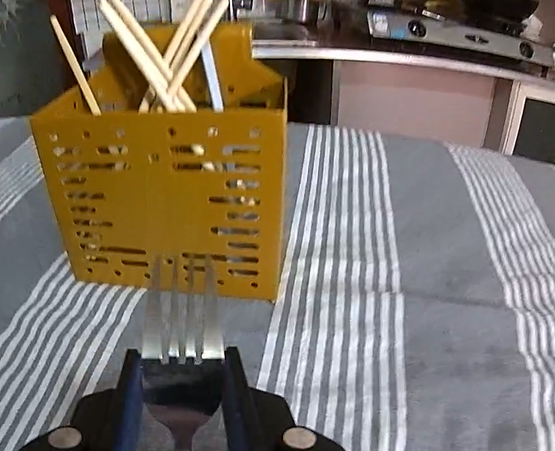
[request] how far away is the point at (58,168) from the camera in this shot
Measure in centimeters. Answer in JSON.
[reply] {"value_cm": 22.6}
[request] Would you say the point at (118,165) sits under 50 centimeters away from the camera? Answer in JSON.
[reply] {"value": true}
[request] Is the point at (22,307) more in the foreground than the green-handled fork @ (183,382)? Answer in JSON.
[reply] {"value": false}
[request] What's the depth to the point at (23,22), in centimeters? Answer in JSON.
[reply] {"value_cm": 125.8}
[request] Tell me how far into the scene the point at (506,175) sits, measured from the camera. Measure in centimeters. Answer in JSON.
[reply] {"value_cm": 43.4}
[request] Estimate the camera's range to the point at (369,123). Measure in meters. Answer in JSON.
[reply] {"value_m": 1.118}
